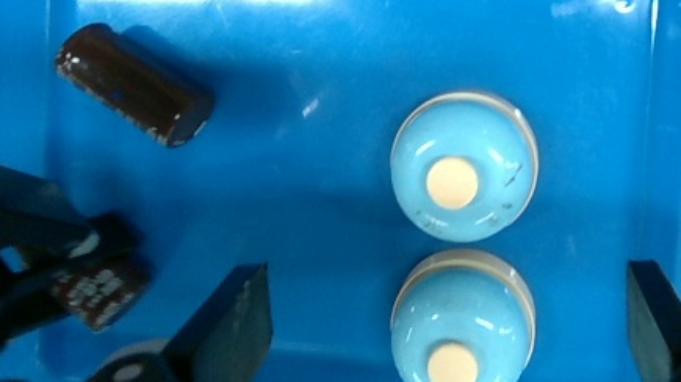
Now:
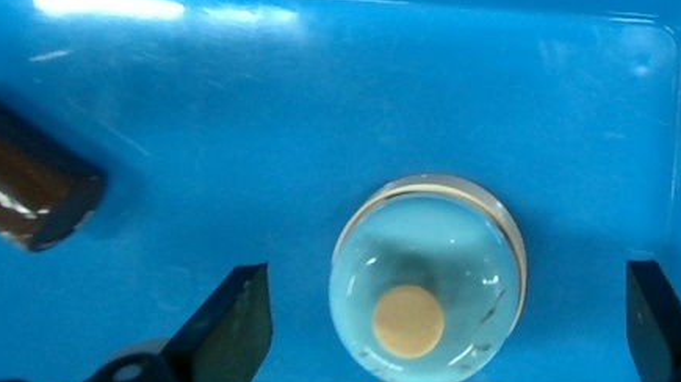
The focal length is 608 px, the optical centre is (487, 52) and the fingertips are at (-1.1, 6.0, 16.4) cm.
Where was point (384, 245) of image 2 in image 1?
[434, 132]
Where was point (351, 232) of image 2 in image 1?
[407, 126]
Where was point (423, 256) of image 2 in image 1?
[462, 139]
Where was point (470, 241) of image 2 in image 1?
[497, 131]
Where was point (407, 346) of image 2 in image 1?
[452, 199]
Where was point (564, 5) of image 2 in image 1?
out of view
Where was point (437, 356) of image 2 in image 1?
[473, 210]
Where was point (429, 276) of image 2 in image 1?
[467, 152]
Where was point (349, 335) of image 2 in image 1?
[407, 199]
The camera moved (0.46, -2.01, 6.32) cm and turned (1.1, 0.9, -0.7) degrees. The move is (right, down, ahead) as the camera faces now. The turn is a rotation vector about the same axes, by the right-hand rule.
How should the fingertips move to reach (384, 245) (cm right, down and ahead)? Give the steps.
In image 1: (434, 132)
Lens distortion: small
With the camera's turn undone = (434, 132) rotated by (-1.1, -0.9, 0.7) degrees = (423, 143)
Parallax in y = 143 - 245 = -102 px
Pixels from centre = 143 - 52 = 91 px
Depth = (focal length * move down - pixels from centre * move ahead) / parallax = (608 * (-2.01) - 91 * 6.32) / (-102) = (-1222.08 - 575.12) / (-102) = -1797.2 / (-102) = 17.6 cm
Right of the camera = (x - centre x) * depth / focal length = (384 - 487) * 17.6 / 608 = -3.0 cm
Down from the camera = (y - centre y) * depth / focal length = (245 - 52) * 17.6 / 608 = 5.6 cm
From the fingertips = (right, down, depth) - fingertips = (-3.0, 5.6, 17.6) - (-1.1, 6.0, 16.4) = (-1.9, -0.4, 1.2) cm
Between the fingers? maybe
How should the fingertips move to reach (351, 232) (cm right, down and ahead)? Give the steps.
In image 1: (407, 126)
Lens distortion: small
With the camera's turn undone = (407, 126) rotated by (-1.1, -0.9, 0.7) degrees = (396, 137)
Parallax in y = 137 - 232 = -95 px
Pixels from centre = 137 - 52 = 85 px
Depth = (focal length * move down - pixels from centre * move ahead) / parallax = (608 * (-2.01) - 85 * 6.32) / (-95) = (-1222.08 - 537.2) / (-95) = -1759.28 / (-95) = 18.5 cm
Right of the camera = (x - centre x) * depth / focal length = (351 - 487) * 18.5 / 608 = -4.1 cm
Down from the camera = (y - centre y) * depth / focal length = (232 - 52) * 18.5 / 608 = 5.5 cm
From the fingertips = (right, down, depth) - fingertips = (-4.1, 5.5, 18.5) - (-1.1, 6.0, 16.4) = (-3.0, -0.5, 2.1) cm
Between the fingers? no
